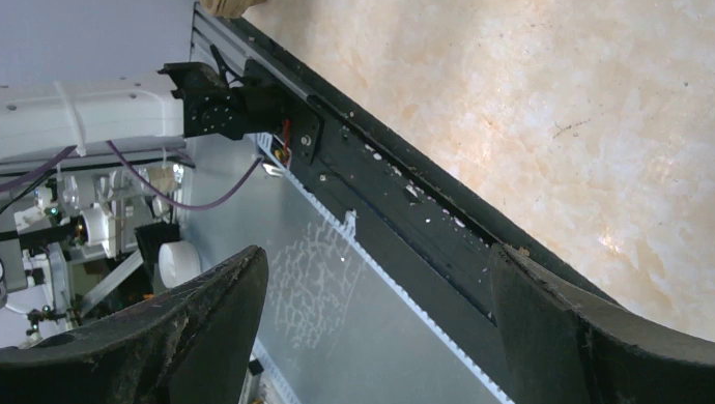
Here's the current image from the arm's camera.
Comparing the surface at x=591, y=146 with the surface at x=252, y=226, the nearer to the camera is the surface at x=591, y=146.
The camera's distance to the surface at x=161, y=6 is greater than its distance to the surface at x=373, y=99 by 26.7 cm.
Between the surface at x=452, y=378 and the surface at x=25, y=335, the one that lies farther from the camera is the surface at x=25, y=335.
The estimated depth of the surface at x=570, y=386 from the camera is 8.4 cm.
The surface at x=25, y=335 and the surface at x=570, y=386 are 355.7 cm apart.
